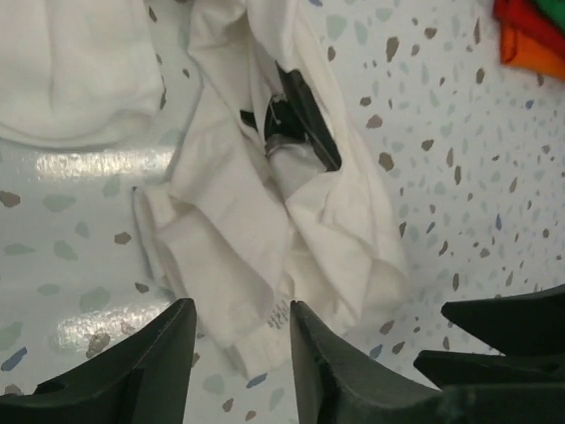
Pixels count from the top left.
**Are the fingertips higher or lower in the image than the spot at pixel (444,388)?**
The fingertips are higher in the image.

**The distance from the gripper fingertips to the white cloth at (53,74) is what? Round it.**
It measures 18 cm.

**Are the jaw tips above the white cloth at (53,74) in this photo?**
No.

